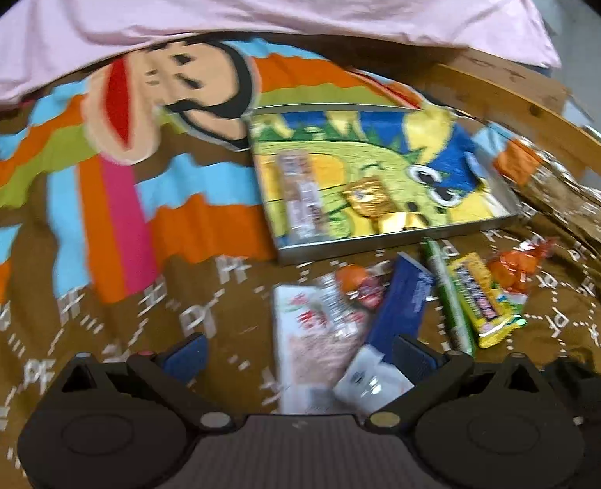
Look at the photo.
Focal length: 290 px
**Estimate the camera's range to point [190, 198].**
26.9 centimeters

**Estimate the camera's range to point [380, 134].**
43.9 centimeters

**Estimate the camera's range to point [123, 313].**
21.1 centimeters

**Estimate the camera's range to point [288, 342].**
21.3 centimeters

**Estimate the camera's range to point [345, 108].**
43.0 centimeters

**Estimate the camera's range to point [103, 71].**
34.4 centimeters

